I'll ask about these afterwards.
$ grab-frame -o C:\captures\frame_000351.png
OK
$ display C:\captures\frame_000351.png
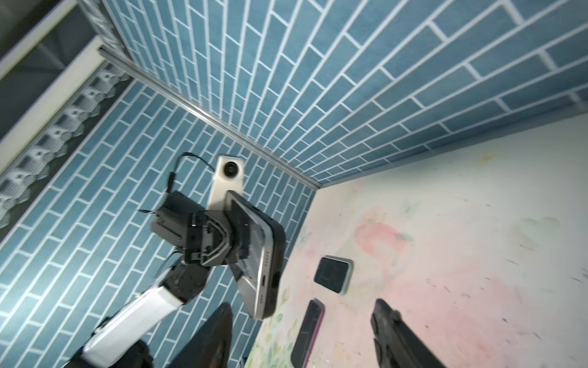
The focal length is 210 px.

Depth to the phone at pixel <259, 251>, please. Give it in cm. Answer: 16.3 centimetres
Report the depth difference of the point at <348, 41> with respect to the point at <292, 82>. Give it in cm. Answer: -14.0 centimetres
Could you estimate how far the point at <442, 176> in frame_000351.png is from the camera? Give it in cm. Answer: 40.7 centimetres
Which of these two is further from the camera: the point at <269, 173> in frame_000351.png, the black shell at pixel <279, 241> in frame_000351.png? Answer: The point at <269, 173> in frame_000351.png
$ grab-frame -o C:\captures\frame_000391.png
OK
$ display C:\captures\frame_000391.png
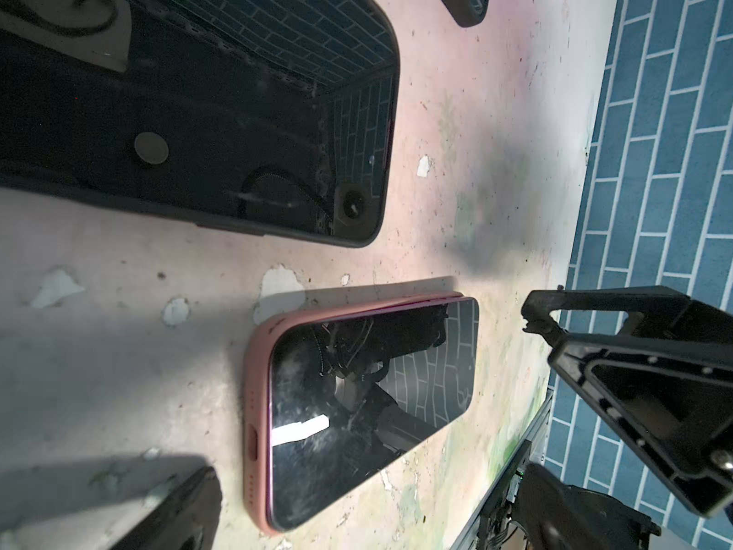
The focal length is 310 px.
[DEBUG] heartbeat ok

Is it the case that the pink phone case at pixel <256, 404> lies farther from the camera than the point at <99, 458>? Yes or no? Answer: Yes
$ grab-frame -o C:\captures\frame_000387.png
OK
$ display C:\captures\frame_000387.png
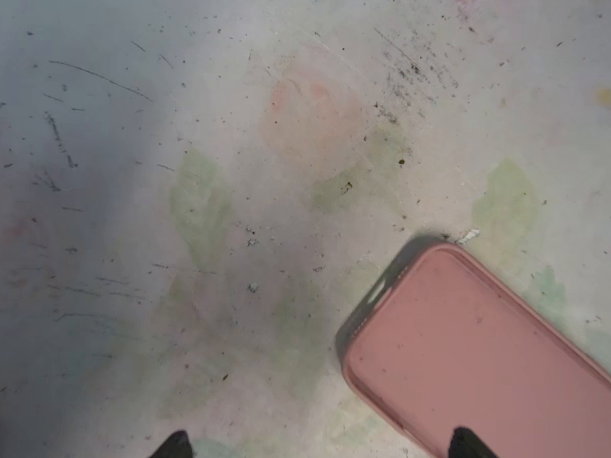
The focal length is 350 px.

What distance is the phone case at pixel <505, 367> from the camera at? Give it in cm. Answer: 14.9 centimetres
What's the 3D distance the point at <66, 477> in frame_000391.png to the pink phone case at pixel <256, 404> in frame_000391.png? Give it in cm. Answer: 4.4 centimetres
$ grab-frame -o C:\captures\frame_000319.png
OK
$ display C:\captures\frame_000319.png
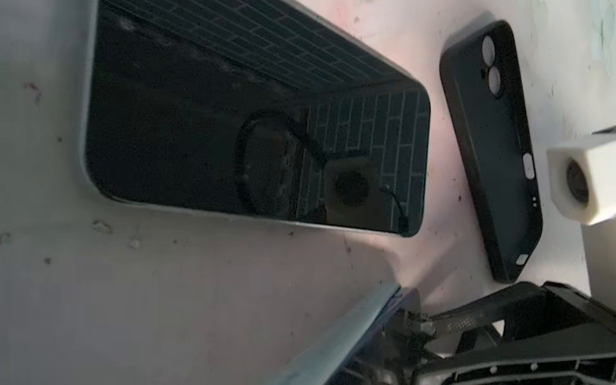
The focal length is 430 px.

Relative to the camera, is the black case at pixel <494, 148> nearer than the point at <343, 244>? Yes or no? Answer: No
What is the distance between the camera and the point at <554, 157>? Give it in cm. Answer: 15.4 centimetres
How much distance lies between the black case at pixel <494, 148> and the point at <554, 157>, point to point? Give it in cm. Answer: 11.2 centimetres
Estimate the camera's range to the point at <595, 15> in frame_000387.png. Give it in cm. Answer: 14.9 centimetres
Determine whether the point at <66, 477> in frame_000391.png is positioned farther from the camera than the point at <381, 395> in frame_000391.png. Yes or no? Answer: No
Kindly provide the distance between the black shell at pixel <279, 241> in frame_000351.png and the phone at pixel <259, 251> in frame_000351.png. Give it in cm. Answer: 2.1 centimetres
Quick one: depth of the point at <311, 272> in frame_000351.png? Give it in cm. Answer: 66.1 centimetres
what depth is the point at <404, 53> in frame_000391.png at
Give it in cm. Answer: 14.3 centimetres
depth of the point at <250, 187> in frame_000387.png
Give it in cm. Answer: 16.3 centimetres
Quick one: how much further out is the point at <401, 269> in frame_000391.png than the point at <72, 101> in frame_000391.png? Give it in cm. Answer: 10.0 centimetres
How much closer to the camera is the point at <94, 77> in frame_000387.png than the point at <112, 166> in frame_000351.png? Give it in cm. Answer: 54.7 centimetres
